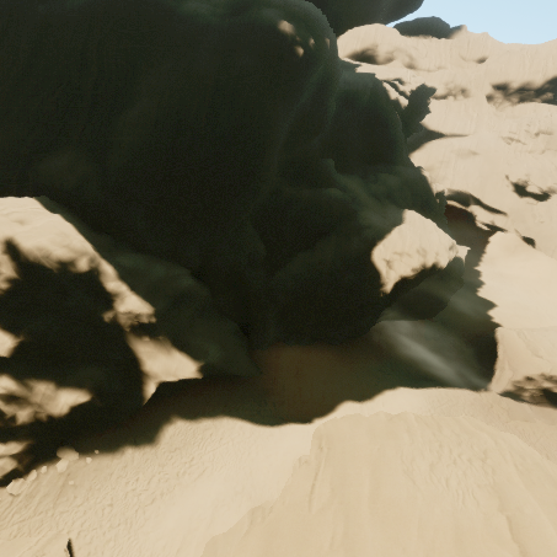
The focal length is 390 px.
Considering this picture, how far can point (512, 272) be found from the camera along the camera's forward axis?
56.4 meters

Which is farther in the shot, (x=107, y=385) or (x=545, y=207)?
(x=545, y=207)

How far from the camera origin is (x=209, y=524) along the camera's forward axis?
20.5 meters

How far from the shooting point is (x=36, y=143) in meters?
30.2

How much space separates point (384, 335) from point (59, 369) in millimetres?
26974

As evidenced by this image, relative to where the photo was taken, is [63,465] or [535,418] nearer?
[63,465]

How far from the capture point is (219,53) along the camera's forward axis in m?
30.4

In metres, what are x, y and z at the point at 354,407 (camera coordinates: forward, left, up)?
(29.69, -5.62, -9.65)

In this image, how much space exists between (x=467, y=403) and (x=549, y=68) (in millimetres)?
73734

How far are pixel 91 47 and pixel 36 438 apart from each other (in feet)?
95.5

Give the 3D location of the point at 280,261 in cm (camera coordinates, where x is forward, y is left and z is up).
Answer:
(3656, -13, 161)

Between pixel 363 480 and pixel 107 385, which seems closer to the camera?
pixel 363 480

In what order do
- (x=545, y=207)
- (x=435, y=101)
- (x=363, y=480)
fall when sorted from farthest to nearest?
(x=435, y=101)
(x=545, y=207)
(x=363, y=480)

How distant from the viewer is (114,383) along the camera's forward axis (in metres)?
24.2

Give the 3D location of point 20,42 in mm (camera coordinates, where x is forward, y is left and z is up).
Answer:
(30200, 20409, 18611)

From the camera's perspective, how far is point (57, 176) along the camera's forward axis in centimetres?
2905

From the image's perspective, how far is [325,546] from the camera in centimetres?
1222

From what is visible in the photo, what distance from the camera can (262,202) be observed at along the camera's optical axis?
38.8 meters

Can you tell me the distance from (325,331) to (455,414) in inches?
453

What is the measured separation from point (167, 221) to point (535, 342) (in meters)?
33.2

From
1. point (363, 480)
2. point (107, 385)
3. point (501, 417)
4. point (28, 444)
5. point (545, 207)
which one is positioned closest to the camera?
point (363, 480)

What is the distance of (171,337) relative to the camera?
27.2 metres

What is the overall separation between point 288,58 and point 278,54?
31.8 inches
